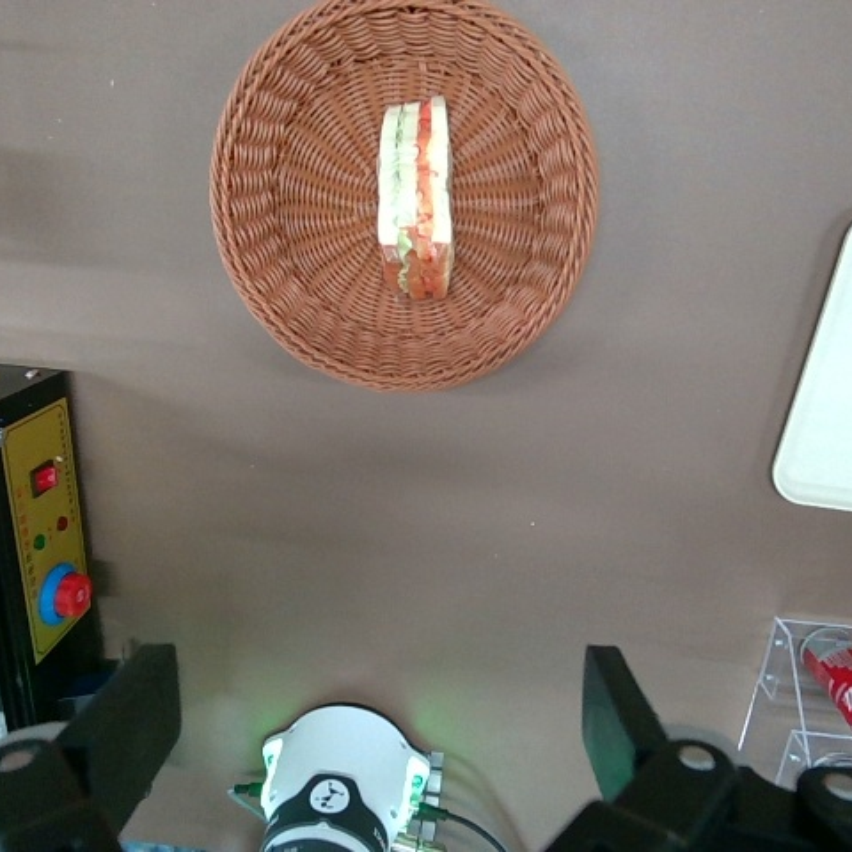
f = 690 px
Q1. Can you tell how far the sandwich is from the camera? Use a full sentence.
A1. Looking through the camera, the sandwich is about 47.5 cm away.

